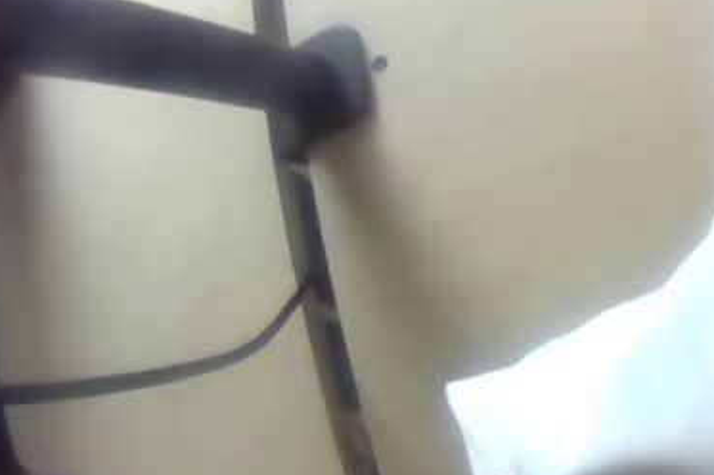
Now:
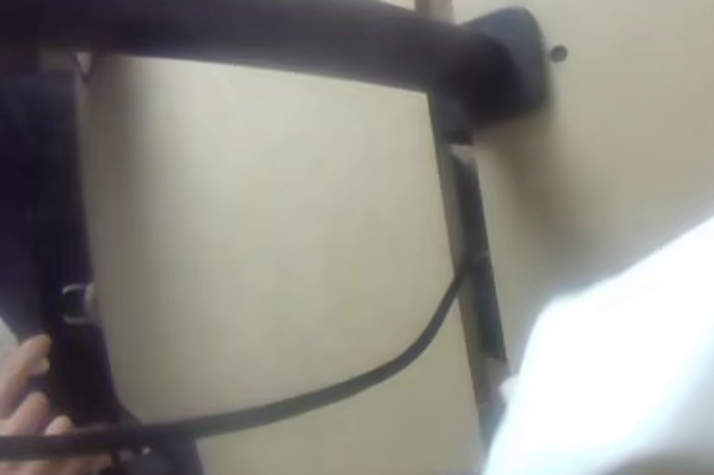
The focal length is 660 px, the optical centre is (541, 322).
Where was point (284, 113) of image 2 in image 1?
[147, 150]
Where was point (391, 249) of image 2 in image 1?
[241, 272]
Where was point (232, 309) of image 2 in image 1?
[110, 348]
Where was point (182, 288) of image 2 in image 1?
[67, 332]
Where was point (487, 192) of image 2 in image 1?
[322, 205]
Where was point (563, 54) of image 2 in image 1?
[384, 64]
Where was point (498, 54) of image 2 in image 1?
[327, 71]
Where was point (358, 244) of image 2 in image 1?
[213, 270]
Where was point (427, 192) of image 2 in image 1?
[270, 211]
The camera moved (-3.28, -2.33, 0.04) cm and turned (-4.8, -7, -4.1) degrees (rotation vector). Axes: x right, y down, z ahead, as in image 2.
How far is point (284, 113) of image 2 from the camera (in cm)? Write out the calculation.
Match in image 1: (147, 150)
Lens distortion: too large to triangulate
Estimated depth ≈ 32.2 cm
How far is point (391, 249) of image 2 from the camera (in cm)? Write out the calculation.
Match in image 1: (241, 272)
Lens distortion: too large to triangulate
Estimated depth ≈ 29.7 cm
